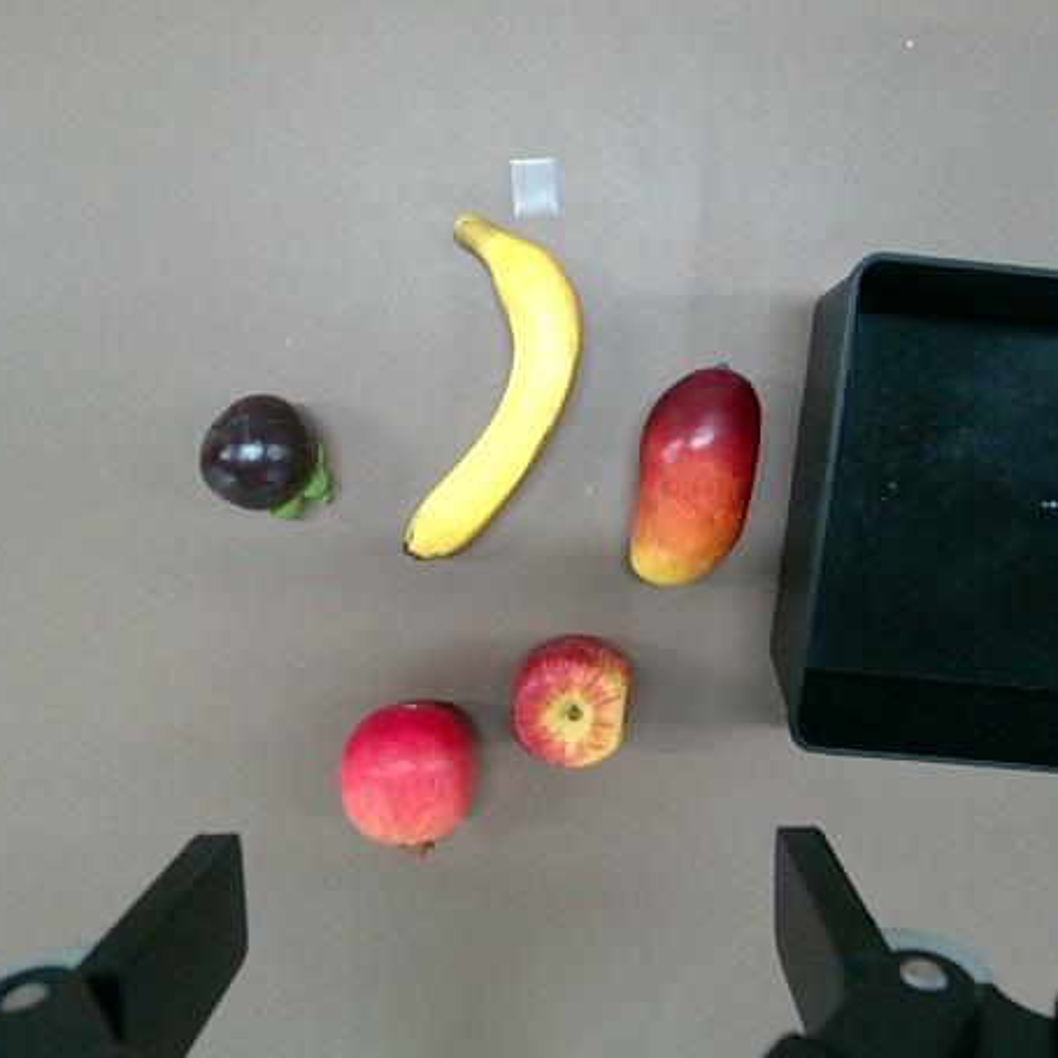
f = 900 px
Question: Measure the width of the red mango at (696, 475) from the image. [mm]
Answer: 62

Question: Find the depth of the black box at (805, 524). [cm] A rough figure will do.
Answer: 46

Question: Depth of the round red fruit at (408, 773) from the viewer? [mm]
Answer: 484

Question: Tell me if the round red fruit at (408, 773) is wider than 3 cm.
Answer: Yes

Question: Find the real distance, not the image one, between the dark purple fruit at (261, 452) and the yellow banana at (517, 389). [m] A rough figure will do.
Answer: 0.14

